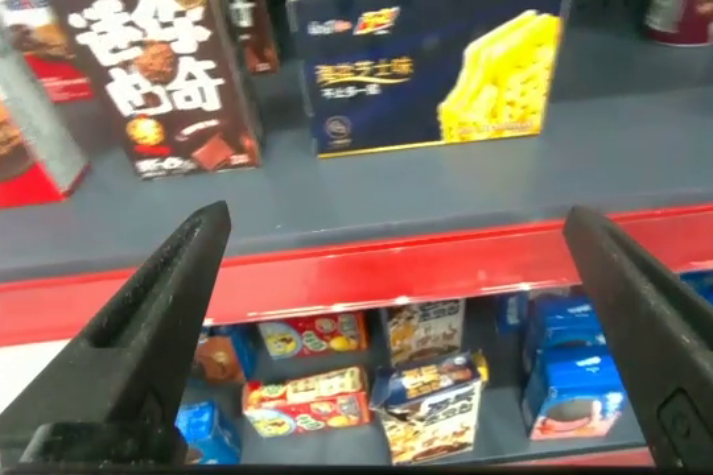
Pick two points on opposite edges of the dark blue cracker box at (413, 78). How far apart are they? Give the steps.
Physical span ≈ 15.2 cm
Endpoints: (305, 78), (552, 78)
Apparent span = 552 − 305 = 247 px
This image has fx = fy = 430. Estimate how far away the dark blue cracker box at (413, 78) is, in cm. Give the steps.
Depth = focal length × physical span / apparent span = 430 × 15.2 / 247 = 26.5 cm
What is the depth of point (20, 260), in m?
0.242
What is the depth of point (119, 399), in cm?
6.9
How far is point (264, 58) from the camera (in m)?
0.384
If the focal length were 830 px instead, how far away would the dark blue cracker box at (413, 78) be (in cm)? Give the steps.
Depth = focal length × physical span / apparent span = 830 × 15.2 / 247 = 51.1 cm
